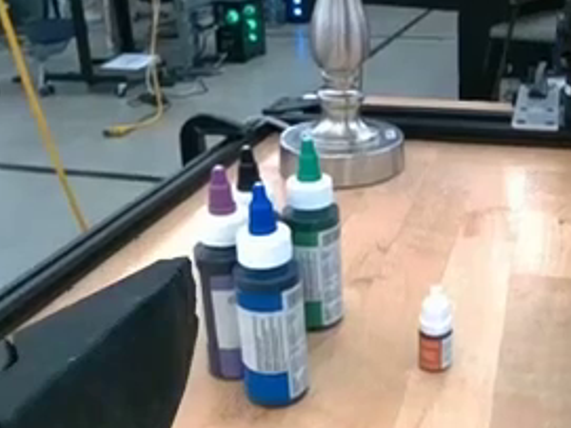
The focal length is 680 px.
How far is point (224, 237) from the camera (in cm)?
34.5
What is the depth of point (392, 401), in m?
0.358
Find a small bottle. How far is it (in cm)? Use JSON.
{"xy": [439, 310], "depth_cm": 38.5}
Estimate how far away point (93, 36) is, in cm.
398.5
